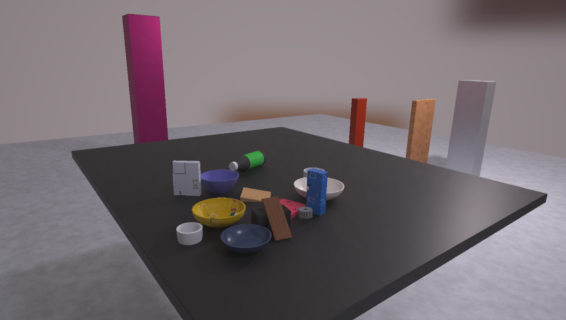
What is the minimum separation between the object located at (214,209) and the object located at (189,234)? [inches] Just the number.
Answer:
0.3
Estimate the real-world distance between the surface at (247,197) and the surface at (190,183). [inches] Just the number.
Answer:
6.5
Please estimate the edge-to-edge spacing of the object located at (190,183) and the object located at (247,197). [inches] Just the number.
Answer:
4.6
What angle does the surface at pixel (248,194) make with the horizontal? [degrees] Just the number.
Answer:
9
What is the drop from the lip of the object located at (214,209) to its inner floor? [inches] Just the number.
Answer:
1.3
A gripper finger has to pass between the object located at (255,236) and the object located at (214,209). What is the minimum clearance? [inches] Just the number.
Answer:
0.8
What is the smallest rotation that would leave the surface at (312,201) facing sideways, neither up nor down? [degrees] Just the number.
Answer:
0
